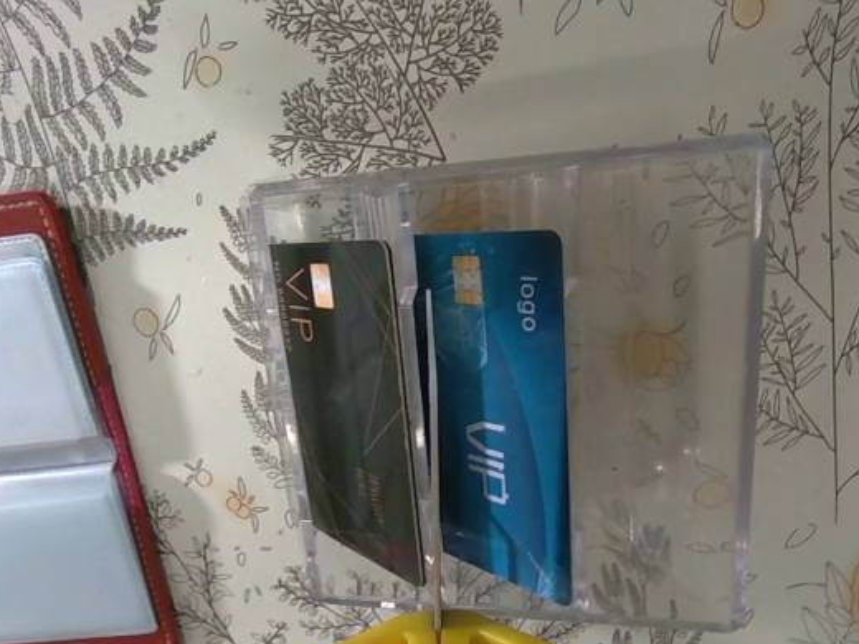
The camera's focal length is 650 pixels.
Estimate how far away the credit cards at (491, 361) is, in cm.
16.0
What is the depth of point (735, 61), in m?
0.164
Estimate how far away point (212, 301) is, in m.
0.191
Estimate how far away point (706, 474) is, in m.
0.196
